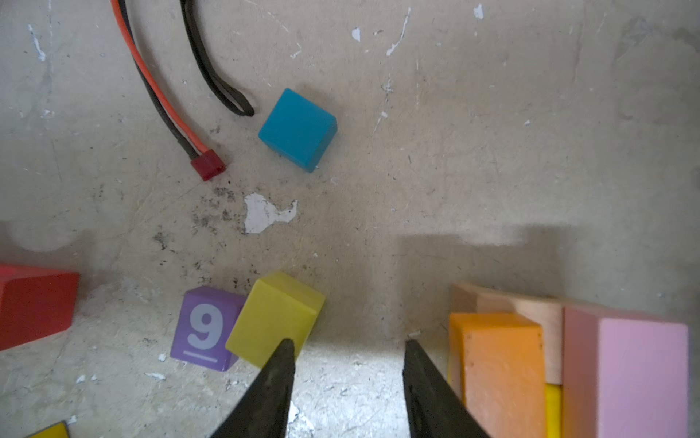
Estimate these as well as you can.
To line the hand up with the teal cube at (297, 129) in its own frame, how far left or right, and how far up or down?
To line the gripper up with the teal cube at (297, 129) in its own frame, it should move 2.4 centimeters left and 6.9 centimeters up.
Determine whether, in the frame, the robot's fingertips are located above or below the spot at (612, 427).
In the frame, the robot's fingertips are above the spot at (612, 427).
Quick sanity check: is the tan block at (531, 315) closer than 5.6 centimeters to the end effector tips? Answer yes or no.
No.
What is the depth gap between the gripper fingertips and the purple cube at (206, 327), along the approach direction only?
2.2 centimeters from the fingertips.
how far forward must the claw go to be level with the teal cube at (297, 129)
About 6.8 centimeters, forward only.
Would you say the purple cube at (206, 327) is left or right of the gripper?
Left, as far as I can tell.
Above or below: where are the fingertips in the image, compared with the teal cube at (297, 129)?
The fingertips appear below the teal cube at (297, 129) in the image.
